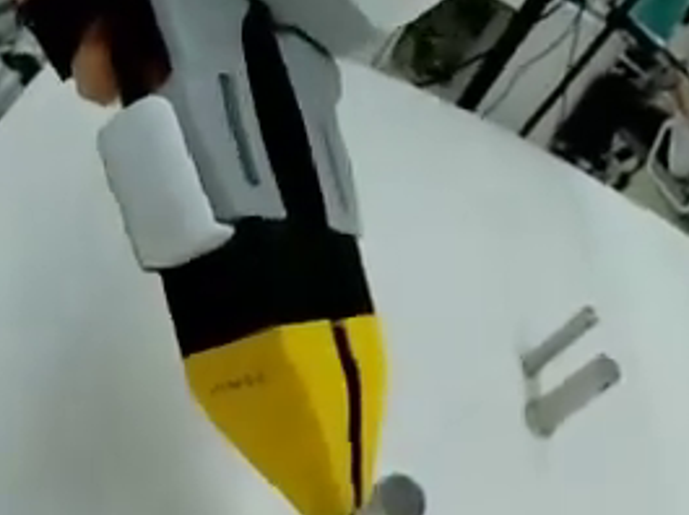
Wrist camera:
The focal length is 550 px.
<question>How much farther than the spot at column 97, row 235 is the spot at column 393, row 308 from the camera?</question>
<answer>6.0 cm, approximately.</answer>
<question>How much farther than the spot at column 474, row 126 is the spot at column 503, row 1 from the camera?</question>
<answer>130.8 cm, approximately.</answer>
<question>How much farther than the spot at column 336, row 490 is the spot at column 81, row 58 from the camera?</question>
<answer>2.9 cm, approximately.</answer>
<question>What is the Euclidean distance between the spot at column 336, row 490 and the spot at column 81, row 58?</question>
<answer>About 12.9 cm apart.</answer>
